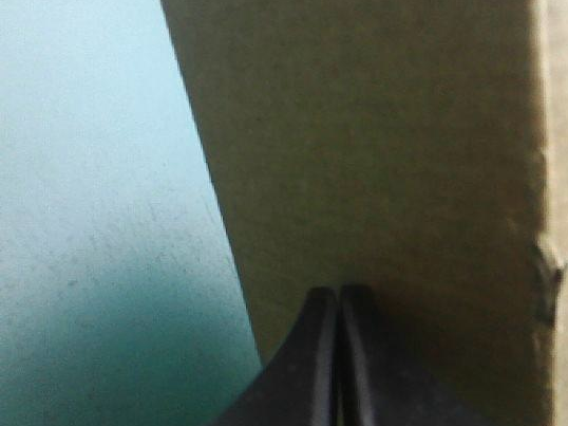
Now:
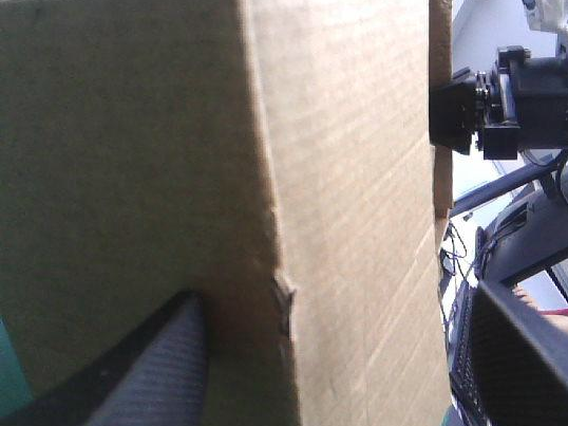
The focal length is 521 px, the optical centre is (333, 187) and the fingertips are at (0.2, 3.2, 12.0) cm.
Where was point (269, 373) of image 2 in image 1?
[501, 380]
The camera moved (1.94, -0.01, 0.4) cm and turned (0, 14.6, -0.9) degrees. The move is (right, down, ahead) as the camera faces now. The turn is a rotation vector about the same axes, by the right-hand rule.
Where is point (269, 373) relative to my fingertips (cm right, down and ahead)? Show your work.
Match in image 1: (501, 380)
Lens distortion: small
Without the rotation = (501, 380) rotated by (0, -14.6, 0.9) degrees = (360, 373)
Shift in x = 360 − 269 = 91 px
Pixels from centre = 360 − 333 = 27 px
Depth = (focal length × move right − pixels from centre × move ahead) ÷ shift = (521 × 1.94 − 27 × 0.4) ÷ 91 = (1010.74 − 10.8) ÷ 91 = 999.94 ÷ 91 = 11.0 cm
Right of the camera = (x − centre x) × depth ÷ focal length = (269 − 333) × 11.0 ÷ 521 = -1.4 cm
Down from the camera = (y − centre y) × depth ÷ focal length = (373 − 187) × 11.0 ÷ 521 = 3.9 cm
From the fingertips = (right, down, depth) − fingertips = (-1.4, 3.9, 11.0) − (0.2, 3.2, 12.0) = (-1.6, 0.7, -1.0) cm
Between the fingers? yes
